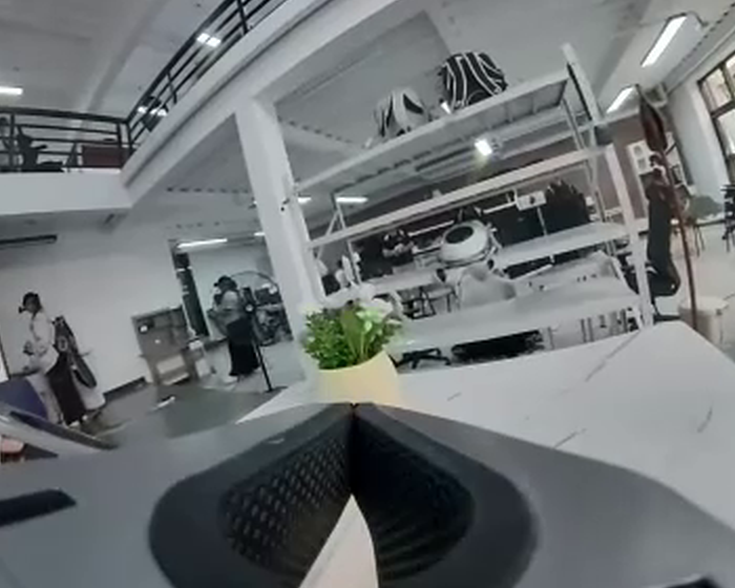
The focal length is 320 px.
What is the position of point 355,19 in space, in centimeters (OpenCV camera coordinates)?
(-6.0, -162.9, 147.5)

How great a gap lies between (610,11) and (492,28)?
128.7cm

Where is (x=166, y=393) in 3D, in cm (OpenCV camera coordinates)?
(-248.3, 131.2, 354.5)

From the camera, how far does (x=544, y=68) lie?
2.867 m

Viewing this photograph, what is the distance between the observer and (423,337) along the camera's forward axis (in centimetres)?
213.3

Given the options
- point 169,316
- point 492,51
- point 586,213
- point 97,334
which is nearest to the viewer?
point 586,213

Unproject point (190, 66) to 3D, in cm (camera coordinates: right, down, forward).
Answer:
(-202.0, -252.3, 271.3)

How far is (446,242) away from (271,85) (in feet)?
5.418

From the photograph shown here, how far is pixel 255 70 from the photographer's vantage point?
1.895 m

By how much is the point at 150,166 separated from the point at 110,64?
2922mm

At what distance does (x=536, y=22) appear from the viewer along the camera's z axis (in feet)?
6.566

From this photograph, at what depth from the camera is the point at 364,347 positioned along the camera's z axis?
0.439 m

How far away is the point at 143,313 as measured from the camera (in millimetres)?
4322

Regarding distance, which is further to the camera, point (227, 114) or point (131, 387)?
point (131, 387)

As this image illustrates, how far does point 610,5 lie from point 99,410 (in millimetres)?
6932

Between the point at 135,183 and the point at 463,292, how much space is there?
149.10 inches

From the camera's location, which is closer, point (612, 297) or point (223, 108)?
point (612, 297)

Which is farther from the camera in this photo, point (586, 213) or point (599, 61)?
point (599, 61)

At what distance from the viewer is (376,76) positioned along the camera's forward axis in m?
2.564

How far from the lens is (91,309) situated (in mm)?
3671

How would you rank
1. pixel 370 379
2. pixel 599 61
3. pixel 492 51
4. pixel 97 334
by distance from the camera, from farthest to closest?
pixel 97 334 > pixel 599 61 > pixel 492 51 > pixel 370 379

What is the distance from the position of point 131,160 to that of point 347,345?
3965 millimetres

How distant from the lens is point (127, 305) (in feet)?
13.548
